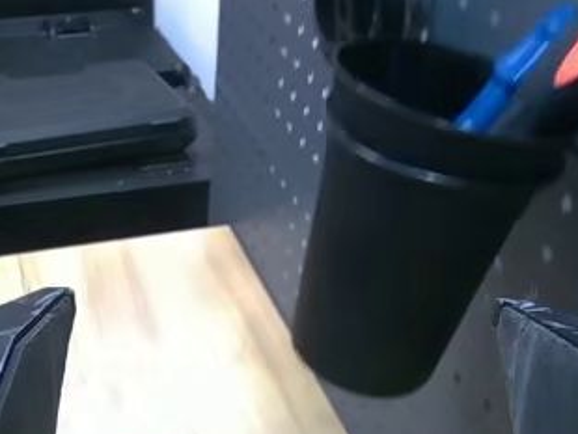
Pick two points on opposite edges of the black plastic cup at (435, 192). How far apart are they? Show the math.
Real size ≈ 13.2 cm
Opposite edges: (403, 394), (459, 50)
Apparent size = √((459 − 403)² + (394 − 50)²) = 349 px
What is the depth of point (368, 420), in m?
0.501
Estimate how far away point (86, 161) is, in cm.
102.9
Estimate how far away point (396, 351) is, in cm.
27.1
